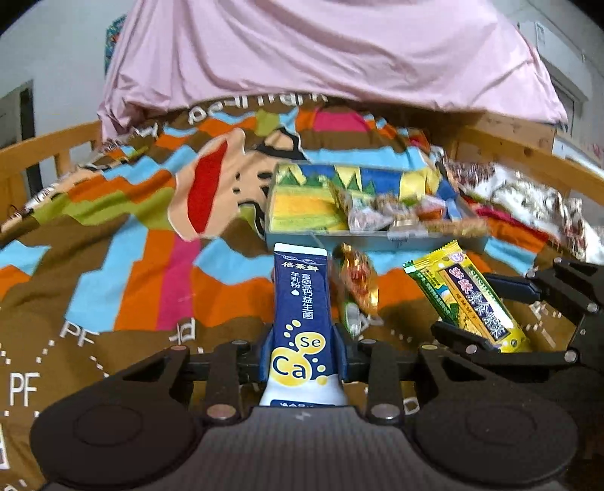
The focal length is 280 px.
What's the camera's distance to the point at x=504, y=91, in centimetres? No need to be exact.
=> 57 cm
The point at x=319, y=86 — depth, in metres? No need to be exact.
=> 0.67 m
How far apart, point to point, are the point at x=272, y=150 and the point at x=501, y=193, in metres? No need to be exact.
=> 0.50 m
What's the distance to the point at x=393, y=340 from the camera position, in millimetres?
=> 240 mm
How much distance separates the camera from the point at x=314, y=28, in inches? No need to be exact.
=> 24 in
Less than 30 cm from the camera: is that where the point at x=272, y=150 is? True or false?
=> false
